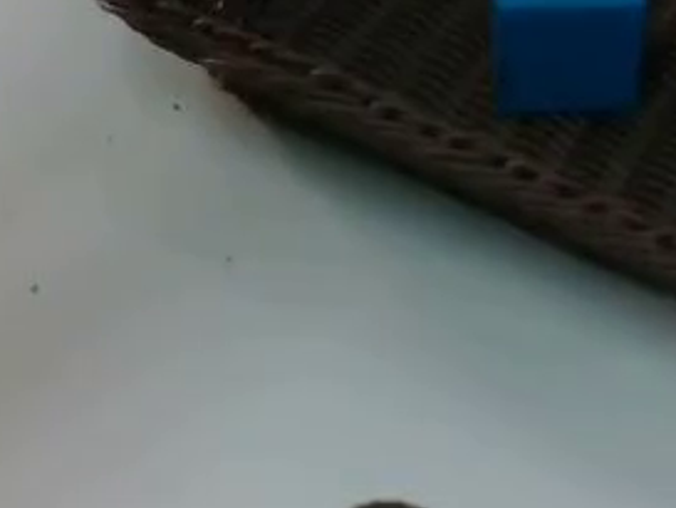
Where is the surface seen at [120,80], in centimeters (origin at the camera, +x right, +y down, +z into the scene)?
(-8.2, -6.6, 57.4)

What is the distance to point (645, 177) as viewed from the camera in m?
0.502

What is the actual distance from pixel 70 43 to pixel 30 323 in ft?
0.446

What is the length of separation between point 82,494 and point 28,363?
0.055 m

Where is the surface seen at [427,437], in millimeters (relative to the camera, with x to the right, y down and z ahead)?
(27, 56, 459)

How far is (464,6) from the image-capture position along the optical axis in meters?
0.565

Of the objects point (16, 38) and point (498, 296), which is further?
point (16, 38)

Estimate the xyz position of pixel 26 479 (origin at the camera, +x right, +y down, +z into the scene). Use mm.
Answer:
(-93, 68, 464)

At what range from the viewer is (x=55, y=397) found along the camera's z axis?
18.99 inches

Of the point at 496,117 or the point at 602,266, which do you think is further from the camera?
the point at 496,117

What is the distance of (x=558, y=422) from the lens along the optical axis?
0.458 m

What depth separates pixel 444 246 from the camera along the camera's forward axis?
50.7 centimetres

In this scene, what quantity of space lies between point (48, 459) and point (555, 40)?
21.1 cm

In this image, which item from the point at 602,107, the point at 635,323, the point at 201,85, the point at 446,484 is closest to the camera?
the point at 446,484

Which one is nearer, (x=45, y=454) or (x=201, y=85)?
(x=45, y=454)

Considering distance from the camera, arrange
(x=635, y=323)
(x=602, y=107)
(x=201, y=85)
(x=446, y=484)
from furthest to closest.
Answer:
(x=201, y=85), (x=602, y=107), (x=635, y=323), (x=446, y=484)

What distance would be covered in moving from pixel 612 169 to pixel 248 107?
0.138m

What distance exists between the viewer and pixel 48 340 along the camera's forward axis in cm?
49.7

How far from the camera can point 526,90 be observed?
20.32 inches

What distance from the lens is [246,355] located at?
1.594 feet

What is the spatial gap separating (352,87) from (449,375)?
9.5 cm

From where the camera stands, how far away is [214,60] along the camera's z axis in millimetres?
492

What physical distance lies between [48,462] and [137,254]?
8.3 centimetres
